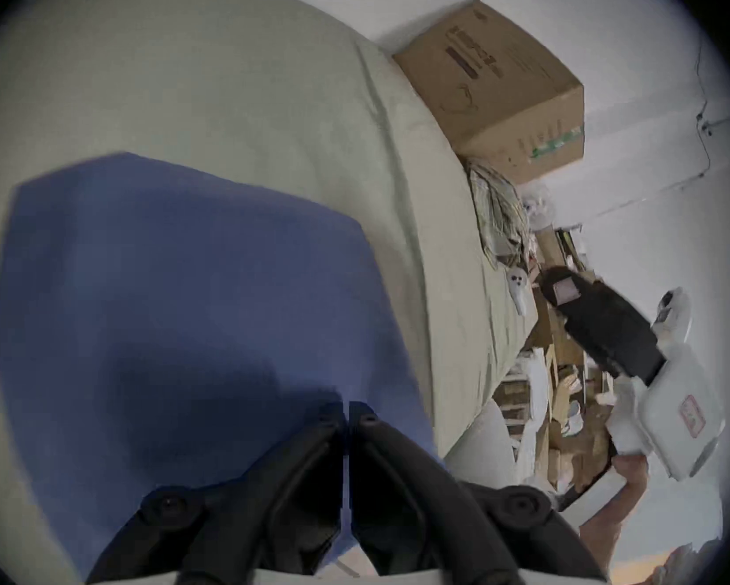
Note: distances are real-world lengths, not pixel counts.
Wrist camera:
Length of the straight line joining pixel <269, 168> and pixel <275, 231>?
6.0 centimetres
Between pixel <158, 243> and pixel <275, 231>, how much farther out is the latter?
5.1 centimetres
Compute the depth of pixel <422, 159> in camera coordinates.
39.5 centimetres
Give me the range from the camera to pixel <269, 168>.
15.9 centimetres
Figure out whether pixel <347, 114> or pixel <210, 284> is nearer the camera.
Pixel <210, 284>
